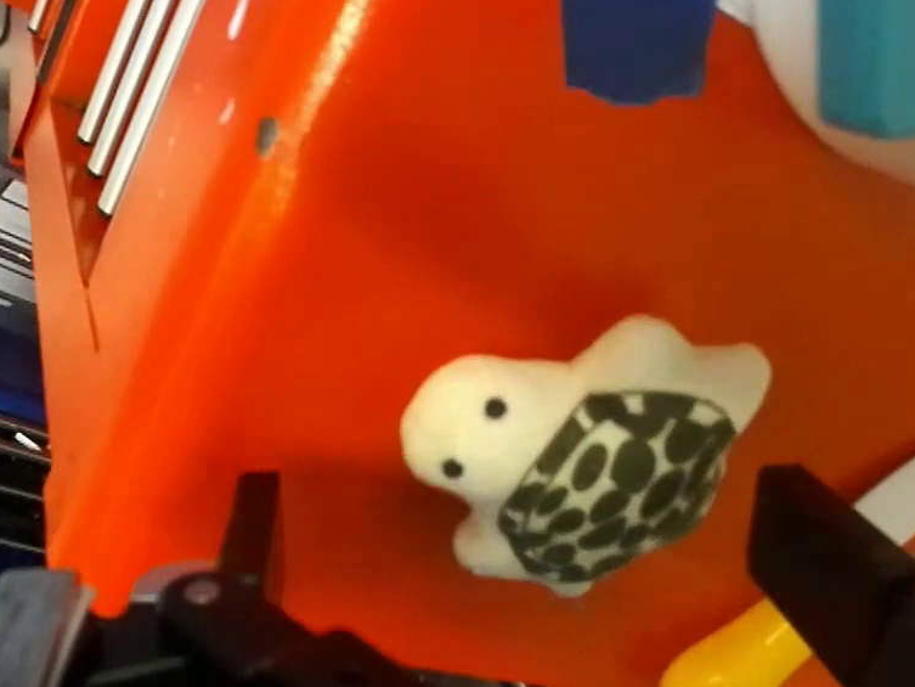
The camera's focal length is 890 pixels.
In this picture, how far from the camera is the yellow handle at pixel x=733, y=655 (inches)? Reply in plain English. In this image, the depth of the yellow handle at pixel x=733, y=655 is roughly 9.2in.
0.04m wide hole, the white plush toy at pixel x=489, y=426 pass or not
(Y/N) N
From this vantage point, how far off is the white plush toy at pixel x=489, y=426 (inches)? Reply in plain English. In camera coordinates, the white plush toy at pixel x=489, y=426 has a depth of 6.7in.
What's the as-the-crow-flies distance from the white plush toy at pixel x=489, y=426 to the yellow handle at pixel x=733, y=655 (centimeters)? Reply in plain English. The vector from the white plush toy at pixel x=489, y=426 to the yellow handle at pixel x=733, y=655 has a length of 11.3cm.
